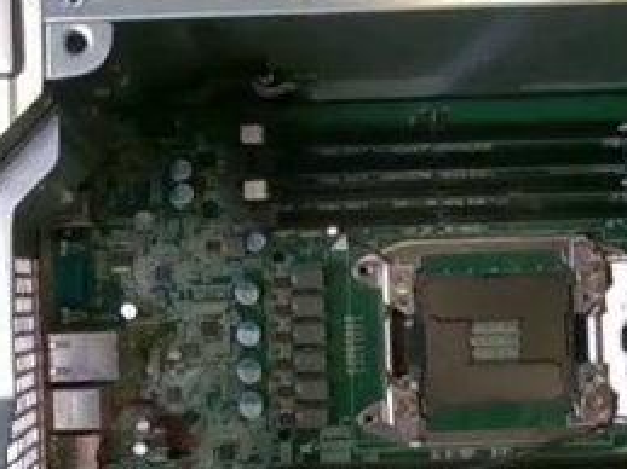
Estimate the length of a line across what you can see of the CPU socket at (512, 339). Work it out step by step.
Physical size ≈ 7.8 cm
Endpoints: (383, 344), (594, 337)
Apparent size = √((594 - 383)² + (344 - 337)²) = 211 px
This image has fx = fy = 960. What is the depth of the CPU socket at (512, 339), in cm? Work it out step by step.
Depth = focal length × physical size / apparent size = 960 × 7.8 / 211 = 35.5 cm
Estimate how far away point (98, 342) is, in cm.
33.0
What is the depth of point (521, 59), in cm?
31.5
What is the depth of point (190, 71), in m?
0.308
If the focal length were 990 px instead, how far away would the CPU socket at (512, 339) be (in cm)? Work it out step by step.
Depth = focal length × physical size / apparent size = 990 × 7.8 / 211 = 36.6 cm
